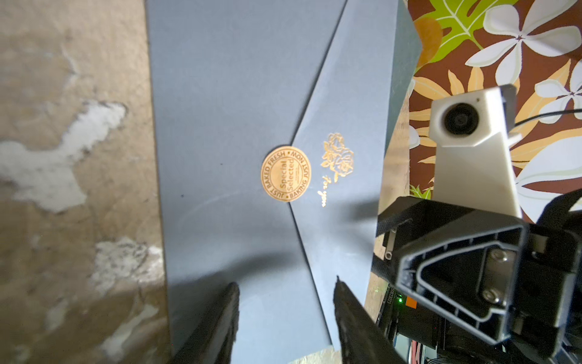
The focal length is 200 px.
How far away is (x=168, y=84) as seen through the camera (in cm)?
7.1

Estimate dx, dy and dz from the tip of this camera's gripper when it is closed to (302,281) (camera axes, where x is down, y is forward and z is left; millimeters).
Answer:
(7, 26, -8)

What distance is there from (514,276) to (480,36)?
1.694ft

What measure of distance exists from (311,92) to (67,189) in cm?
9.8

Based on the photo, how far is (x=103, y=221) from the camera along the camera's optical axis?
6.1 centimetres

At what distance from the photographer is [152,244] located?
7.1 centimetres

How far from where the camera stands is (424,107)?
19.87 inches

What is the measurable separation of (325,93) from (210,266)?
0.317 ft

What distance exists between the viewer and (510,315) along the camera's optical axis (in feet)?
0.38

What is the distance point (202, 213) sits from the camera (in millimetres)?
83

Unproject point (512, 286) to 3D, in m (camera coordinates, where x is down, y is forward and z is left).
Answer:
(0.054, 0.110, -0.120)

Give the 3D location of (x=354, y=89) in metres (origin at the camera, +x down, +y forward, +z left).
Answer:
(-0.048, 0.117, -0.038)

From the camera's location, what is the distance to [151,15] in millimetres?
67

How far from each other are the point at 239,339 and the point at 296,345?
0.05 metres

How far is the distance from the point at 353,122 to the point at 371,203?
0.161 feet

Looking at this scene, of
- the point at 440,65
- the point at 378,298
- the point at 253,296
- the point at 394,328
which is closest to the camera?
the point at 253,296

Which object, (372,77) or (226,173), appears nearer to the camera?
(226,173)

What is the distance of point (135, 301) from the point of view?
0.07 metres

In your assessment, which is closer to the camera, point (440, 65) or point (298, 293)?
point (298, 293)

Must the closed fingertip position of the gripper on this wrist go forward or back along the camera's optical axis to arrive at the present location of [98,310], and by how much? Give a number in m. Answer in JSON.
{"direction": "back", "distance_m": 0.035}

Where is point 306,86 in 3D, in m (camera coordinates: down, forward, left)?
(-0.044, 0.103, -0.009)

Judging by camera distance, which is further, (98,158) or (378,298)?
(378,298)

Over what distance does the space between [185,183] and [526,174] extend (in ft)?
2.15

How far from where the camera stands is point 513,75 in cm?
40.2

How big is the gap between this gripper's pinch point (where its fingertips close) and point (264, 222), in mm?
33

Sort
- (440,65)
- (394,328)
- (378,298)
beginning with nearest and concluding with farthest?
1. (378,298)
2. (394,328)
3. (440,65)

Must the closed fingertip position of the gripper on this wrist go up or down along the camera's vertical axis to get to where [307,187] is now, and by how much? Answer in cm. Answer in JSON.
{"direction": "up", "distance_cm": 4.6}
